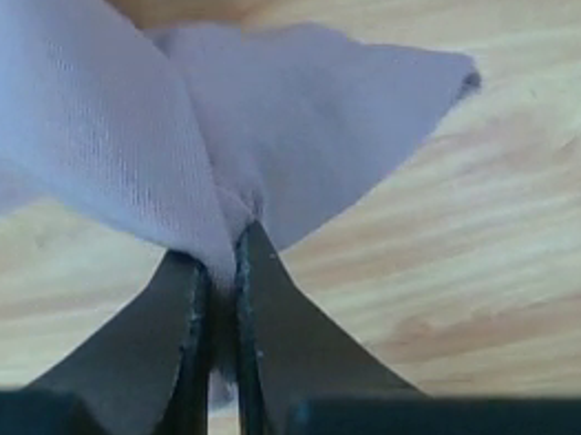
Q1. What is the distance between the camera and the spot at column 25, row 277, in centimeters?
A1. 45.2 cm

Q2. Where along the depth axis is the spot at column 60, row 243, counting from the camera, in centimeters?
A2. 44.7 cm

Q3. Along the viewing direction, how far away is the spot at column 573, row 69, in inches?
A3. 16.4 in

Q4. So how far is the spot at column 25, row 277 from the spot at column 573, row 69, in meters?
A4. 0.298 m

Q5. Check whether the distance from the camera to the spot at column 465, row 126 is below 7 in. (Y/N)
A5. N

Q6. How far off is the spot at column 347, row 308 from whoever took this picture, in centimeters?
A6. 44.6 cm

